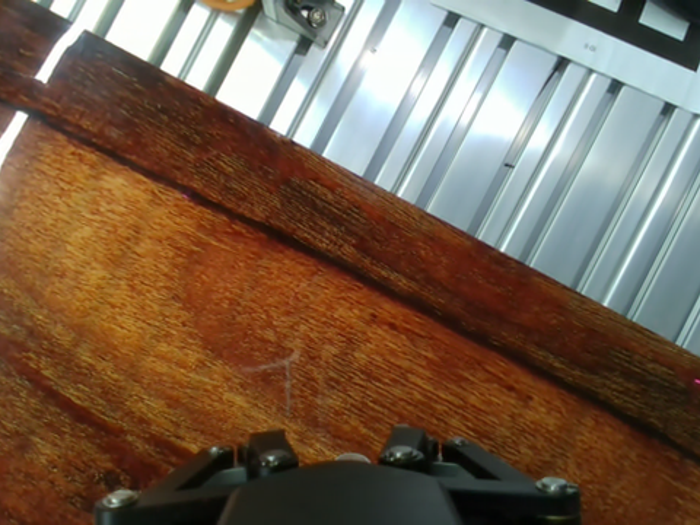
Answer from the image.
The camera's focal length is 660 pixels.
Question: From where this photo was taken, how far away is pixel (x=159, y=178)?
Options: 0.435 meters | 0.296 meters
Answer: 0.435 meters

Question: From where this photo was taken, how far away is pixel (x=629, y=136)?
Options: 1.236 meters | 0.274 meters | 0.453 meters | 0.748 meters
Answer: 0.453 meters

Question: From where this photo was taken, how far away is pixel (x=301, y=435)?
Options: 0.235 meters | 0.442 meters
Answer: 0.442 meters

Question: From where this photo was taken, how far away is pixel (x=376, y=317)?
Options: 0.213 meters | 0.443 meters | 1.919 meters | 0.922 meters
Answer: 0.443 meters

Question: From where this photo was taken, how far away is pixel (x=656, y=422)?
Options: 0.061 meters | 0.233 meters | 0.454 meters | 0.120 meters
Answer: 0.454 meters

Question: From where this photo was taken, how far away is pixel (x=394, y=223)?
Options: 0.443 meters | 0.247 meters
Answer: 0.443 meters

